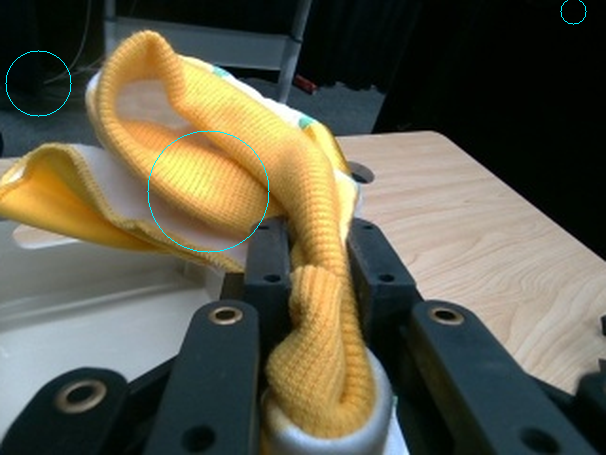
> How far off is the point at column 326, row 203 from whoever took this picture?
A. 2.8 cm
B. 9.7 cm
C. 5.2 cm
B
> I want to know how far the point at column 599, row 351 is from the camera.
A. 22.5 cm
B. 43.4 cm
B
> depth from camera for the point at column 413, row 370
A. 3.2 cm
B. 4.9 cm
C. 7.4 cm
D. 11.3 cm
C
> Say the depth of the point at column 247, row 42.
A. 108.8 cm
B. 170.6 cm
B
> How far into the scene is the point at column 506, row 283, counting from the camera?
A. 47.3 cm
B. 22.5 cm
A
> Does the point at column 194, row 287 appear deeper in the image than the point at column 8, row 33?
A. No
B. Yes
A
